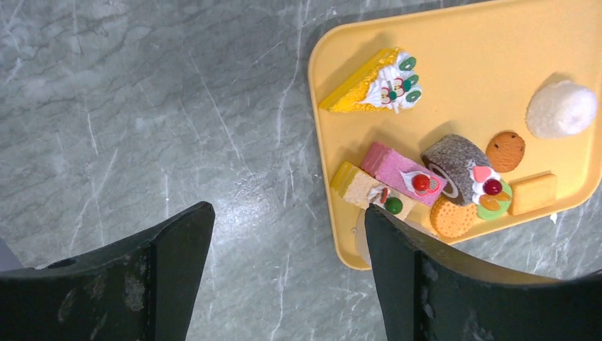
1. Stitching this image onto the right end of a panorama, would the yellow tray at (494,47) sit nearer the stitch line than the far edge?
no
2. Suppose the image is cut down the middle and the two halves trade places. Would the part of the yellow tray at (494,47) then sit in the left-hand half?
yes
3. Which word, left or right, makes 'the pink cake is not to the ___ of the gripper' true from the camera's view?
left
4. Dragging a cursor across the photo from the left edge to the right edge, which would it pass first, the white round pastry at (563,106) or the pink cake?
the pink cake
